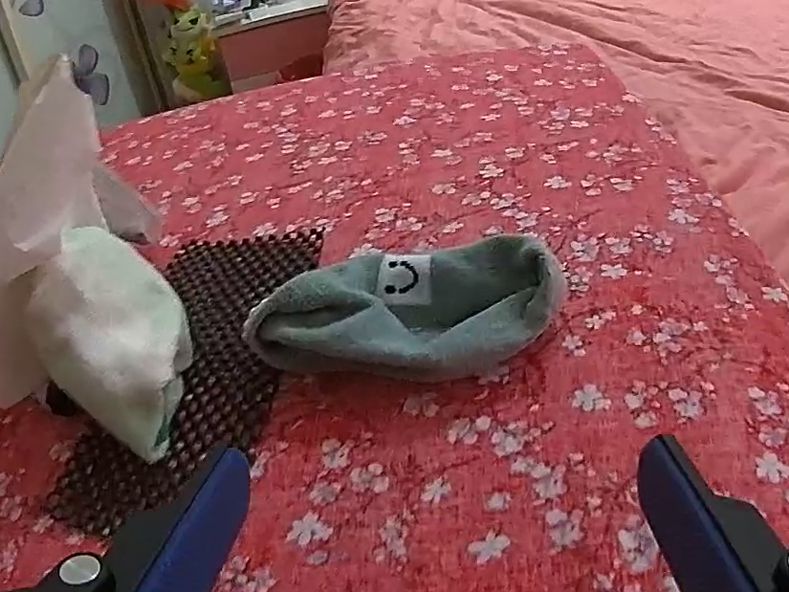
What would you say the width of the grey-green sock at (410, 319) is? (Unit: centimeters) Side to side, the width of the grey-green sock at (410, 319) is about 4 cm.
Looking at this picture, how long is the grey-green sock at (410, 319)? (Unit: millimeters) The real-world length of the grey-green sock at (410, 319) comes to approximately 107 mm.
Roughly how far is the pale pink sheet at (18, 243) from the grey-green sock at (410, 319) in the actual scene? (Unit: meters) The distance of the pale pink sheet at (18, 243) from the grey-green sock at (410, 319) is about 0.13 m.
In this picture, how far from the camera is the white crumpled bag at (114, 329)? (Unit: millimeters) The z-distance from the camera to the white crumpled bag at (114, 329) is 169 mm.
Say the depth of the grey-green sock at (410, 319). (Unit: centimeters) From the lens, the grey-green sock at (410, 319) is about 20 cm away.
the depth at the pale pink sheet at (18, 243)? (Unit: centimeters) The pale pink sheet at (18, 243) appears at a camera distance of 15 cm.
